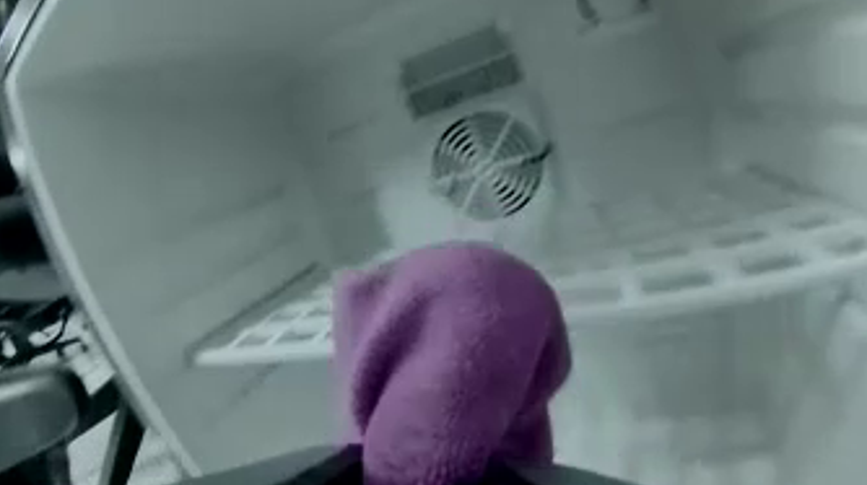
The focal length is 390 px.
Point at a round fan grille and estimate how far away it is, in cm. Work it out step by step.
Pixel: (489, 154)
Endpoints: (450, 125), (529, 204)
Apparent span = sqrt((529 - 450)^2 + (204 - 125)^2) = 112 px
True span: about 8.1 cm
Distance from the camera = focal length * true span / apparent span = 390 * 8.1 / 112 = 28.2 cm
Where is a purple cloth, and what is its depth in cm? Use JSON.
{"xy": [452, 356], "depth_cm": 8.8}
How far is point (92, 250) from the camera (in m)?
0.186
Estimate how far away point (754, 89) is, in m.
0.156
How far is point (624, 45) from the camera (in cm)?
21.6
